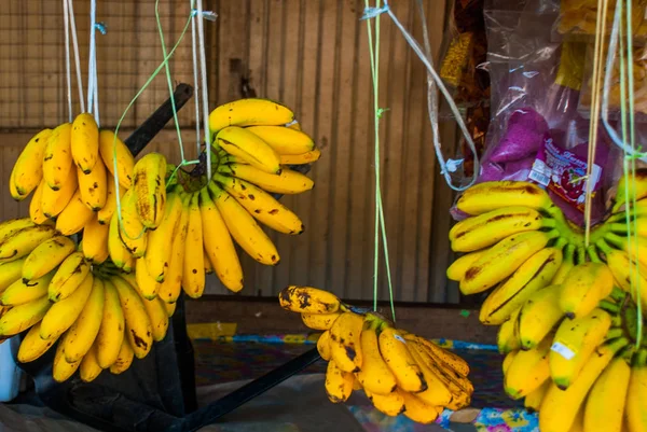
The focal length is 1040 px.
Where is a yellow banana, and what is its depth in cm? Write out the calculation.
Pixel: (194, 250)
Edge pixels: (192, 295), (196, 194)
Size in the image = sqrt((196 - 192)^2 + (295 - 194)^2) = 101 px
True size ≈ 13.1 cm
Depth = focal length * true size / size in the image = 1040 * 13.1 / 101 = 134.9 cm
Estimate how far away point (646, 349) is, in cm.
109.6
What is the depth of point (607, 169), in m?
1.56
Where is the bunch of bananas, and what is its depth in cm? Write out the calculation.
Pixel: (212, 203)
Edge pixels: (135, 272), (297, 129)
Size in the image = sqrt((297 - 135)^2 + (272 - 129)^2) = 216 px
True size ≈ 28.0 cm
Depth = focal length * true size / size in the image = 1040 * 28.0 / 216 = 134.8 cm
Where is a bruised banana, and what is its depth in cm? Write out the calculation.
Pixel: (495, 227)
Edge pixels: (450, 239), (551, 219)
Size in the image = sqrt((551 - 450)^2 + (239 - 219)^2) = 103 px
True size ≈ 12.0 cm
Depth = focal length * true size / size in the image = 1040 * 12.0 / 103 = 121.2 cm
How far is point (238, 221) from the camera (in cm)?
134.7
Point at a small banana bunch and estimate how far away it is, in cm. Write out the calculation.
Pixel: (380, 359)
Edge pixels: (278, 296), (464, 406)
Size in the image = sqrt((464 - 278)^2 + (406 - 296)^2) = 216 px
True size ≈ 24.9 cm
Depth = focal length * true size / size in the image = 1040 * 24.9 / 216 = 119.9 cm
